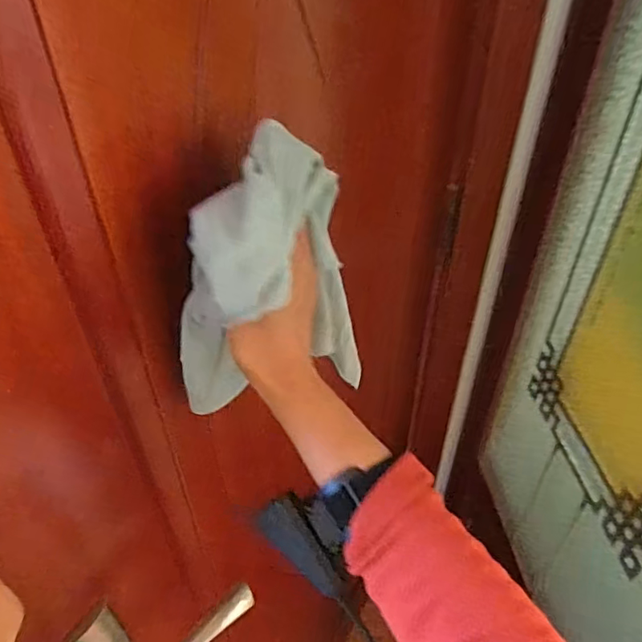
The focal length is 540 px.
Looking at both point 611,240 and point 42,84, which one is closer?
point 42,84

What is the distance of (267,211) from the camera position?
12.39 inches

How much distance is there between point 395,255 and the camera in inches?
36.85

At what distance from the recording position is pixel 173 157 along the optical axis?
13.82 inches

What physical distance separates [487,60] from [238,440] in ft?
1.91

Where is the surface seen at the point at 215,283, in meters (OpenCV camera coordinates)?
(-0.059, -0.018, 0.304)

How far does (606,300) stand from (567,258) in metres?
0.10

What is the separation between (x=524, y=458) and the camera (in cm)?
82.5

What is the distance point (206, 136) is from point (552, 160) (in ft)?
1.97

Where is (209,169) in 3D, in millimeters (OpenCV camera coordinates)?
(-75, -95, 376)

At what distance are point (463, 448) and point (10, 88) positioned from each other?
1.02 meters

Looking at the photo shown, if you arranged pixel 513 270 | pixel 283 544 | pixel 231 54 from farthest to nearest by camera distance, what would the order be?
1. pixel 513 270
2. pixel 231 54
3. pixel 283 544

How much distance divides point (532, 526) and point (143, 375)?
0.69m

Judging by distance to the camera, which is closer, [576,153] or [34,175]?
[34,175]

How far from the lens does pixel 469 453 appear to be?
107.6 cm

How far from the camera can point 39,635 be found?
372mm

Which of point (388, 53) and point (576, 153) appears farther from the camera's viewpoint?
point (388, 53)

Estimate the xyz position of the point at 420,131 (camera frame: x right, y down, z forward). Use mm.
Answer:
(135, -251, 815)

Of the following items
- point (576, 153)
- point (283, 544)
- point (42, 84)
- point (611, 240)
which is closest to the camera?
point (42, 84)

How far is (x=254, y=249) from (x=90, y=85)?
0.11 meters

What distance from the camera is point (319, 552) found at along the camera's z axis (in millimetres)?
315

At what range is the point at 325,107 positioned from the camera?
79.0 centimetres

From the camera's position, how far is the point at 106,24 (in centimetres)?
29.7
